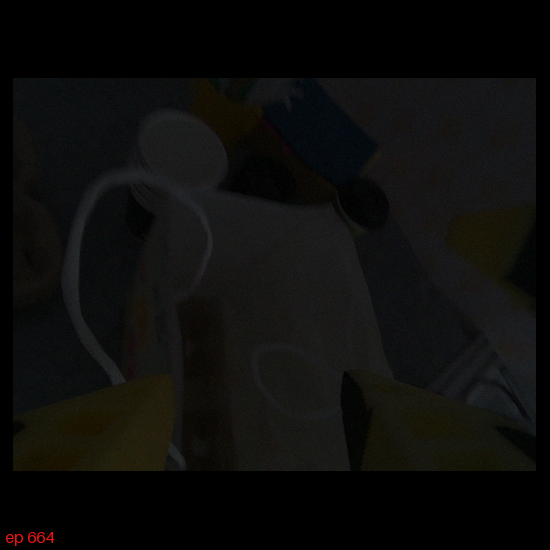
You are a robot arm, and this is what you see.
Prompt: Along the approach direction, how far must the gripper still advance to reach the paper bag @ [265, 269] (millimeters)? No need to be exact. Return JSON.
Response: {"estimate_mm": 216}

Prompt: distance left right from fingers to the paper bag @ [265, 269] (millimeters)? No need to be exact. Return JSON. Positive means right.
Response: {"right_mm": 8}

